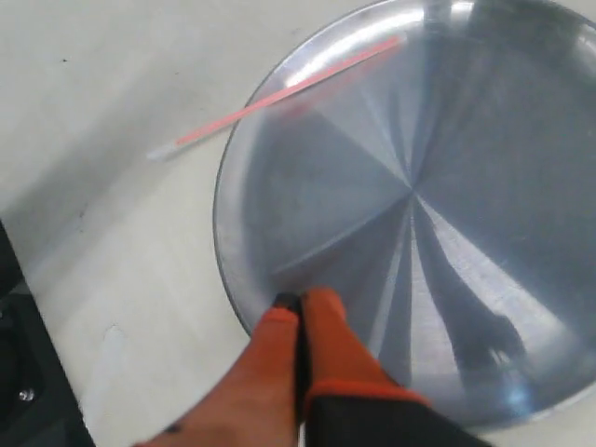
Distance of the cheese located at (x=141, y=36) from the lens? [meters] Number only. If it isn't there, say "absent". absent
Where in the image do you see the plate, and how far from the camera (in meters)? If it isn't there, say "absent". (x=484, y=140), 0.269 m
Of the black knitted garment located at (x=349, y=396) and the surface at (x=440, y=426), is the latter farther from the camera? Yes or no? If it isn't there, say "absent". absent
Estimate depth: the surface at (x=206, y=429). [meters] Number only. 0.062
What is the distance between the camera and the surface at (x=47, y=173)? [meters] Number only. 0.413
